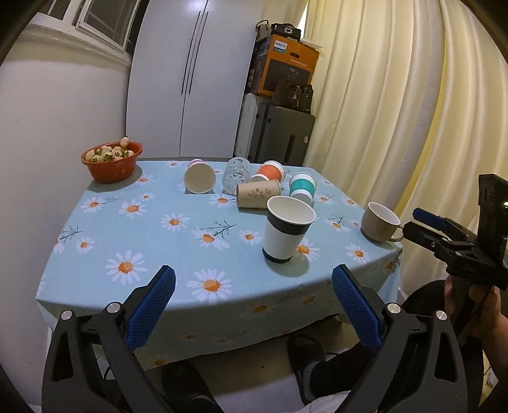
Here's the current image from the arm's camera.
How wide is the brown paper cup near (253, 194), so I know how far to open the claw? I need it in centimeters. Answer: 5.8
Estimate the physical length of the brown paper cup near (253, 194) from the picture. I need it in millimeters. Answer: 91
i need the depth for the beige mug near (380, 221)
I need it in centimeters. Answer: 38.7
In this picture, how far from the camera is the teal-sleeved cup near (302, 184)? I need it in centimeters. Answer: 46.4
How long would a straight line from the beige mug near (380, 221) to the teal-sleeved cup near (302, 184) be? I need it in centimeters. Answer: 21.0
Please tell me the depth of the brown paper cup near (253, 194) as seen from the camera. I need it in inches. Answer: 16.0
